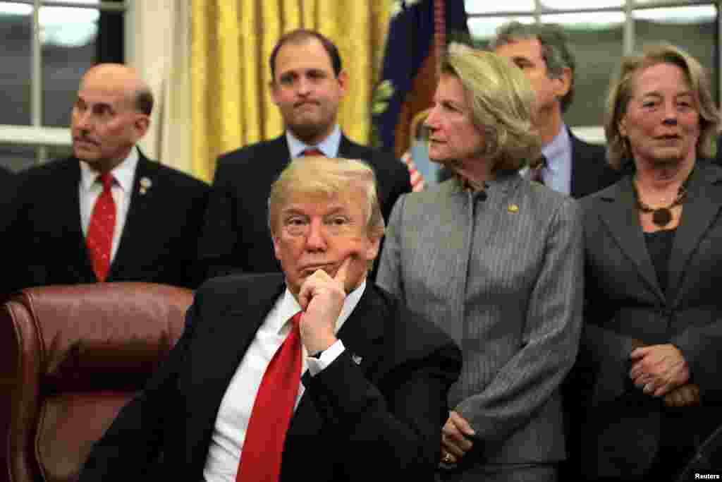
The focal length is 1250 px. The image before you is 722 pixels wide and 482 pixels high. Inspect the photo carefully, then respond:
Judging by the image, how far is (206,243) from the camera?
13.6ft

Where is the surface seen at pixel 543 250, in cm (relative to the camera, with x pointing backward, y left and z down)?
(-333, -48, 3)

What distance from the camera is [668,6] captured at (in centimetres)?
571

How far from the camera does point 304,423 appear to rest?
8.50 ft

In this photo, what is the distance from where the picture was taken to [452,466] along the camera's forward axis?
10.3ft

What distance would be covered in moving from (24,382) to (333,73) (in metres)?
1.77

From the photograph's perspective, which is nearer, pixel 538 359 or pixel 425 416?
pixel 425 416

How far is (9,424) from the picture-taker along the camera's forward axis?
309cm

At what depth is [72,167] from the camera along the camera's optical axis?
14.4 feet

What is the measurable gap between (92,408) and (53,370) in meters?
0.14

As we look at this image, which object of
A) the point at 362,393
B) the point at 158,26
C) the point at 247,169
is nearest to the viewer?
the point at 362,393

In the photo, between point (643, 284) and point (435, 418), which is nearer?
point (435, 418)

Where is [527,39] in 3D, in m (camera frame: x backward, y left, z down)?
(-4.63, -0.61, -0.74)

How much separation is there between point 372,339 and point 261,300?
1.04 ft

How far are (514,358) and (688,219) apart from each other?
64 cm

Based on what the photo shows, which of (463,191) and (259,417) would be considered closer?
(259,417)

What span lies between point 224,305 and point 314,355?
41 centimetres

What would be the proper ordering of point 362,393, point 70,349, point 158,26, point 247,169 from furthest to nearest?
point 158,26 > point 247,169 > point 70,349 > point 362,393

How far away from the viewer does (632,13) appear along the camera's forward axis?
5762mm

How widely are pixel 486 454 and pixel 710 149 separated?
3.70 feet

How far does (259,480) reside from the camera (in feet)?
8.42

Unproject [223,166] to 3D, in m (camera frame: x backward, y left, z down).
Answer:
(-4.26, 0.47, -0.25)

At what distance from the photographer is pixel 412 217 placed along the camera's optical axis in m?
3.48
